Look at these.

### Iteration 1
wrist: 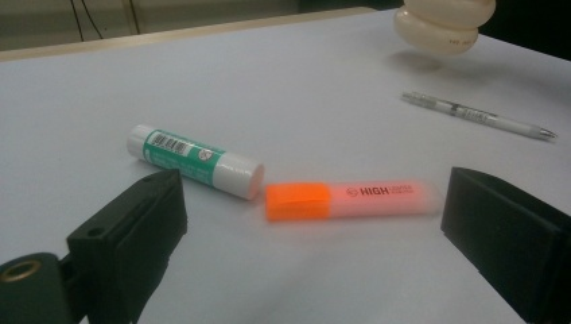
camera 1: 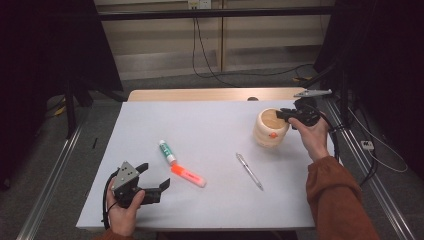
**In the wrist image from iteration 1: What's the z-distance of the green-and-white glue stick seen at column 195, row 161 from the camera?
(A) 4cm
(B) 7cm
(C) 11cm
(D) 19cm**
(D) 19cm


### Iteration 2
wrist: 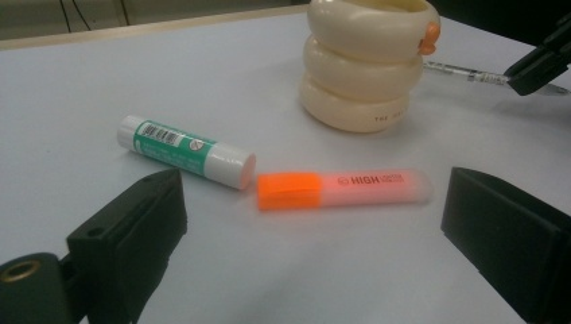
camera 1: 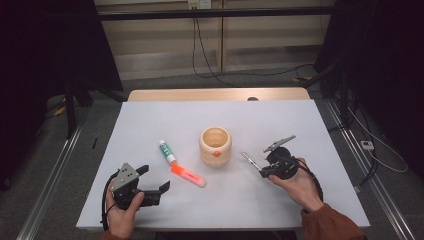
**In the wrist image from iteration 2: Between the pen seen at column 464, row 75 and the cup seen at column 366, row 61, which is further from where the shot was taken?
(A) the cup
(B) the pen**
(B) the pen

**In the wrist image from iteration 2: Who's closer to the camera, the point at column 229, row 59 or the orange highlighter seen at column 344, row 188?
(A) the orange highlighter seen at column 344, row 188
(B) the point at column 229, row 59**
(A) the orange highlighter seen at column 344, row 188

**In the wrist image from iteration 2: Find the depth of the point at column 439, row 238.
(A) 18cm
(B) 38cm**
(A) 18cm

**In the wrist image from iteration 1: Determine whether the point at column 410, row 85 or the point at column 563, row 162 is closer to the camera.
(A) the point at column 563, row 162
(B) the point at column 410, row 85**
(A) the point at column 563, row 162

